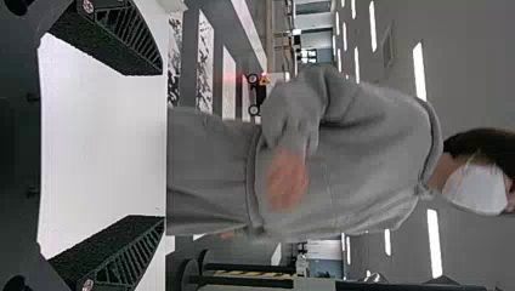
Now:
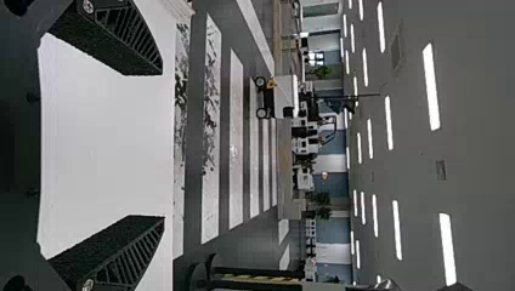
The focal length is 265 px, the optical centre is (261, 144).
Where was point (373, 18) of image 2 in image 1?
[365, 18]
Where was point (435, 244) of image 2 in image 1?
[423, 239]
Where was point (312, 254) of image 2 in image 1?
[304, 250]
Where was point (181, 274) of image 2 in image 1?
[173, 270]
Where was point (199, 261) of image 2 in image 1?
[191, 257]
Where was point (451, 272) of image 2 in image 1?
[437, 265]
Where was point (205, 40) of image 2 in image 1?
[198, 36]
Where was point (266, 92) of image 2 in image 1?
[259, 89]
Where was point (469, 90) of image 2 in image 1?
[457, 89]
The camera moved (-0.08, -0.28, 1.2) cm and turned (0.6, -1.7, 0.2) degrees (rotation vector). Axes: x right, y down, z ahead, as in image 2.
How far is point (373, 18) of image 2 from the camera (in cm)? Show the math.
In image 1: (365, 18)
Lens distortion: small
With the camera's turn undone = (365, 18) rotated by (-0.6, 1.7, -0.2) degrees = (373, 20)
Disparity in y = 20 - 18 = 2 px, too small to triangulate
Depth by eye ≈ 714.1 cm
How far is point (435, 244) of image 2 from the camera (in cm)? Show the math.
In image 1: (423, 239)
Lens distortion: small
With the camera's turn undone = (423, 239) rotated by (-0.6, 1.7, -0.2) degrees = (435, 243)
Disparity in y = 243 - 244 = -1 px, too small to triangulate
Depth by eye ≈ 383.1 cm
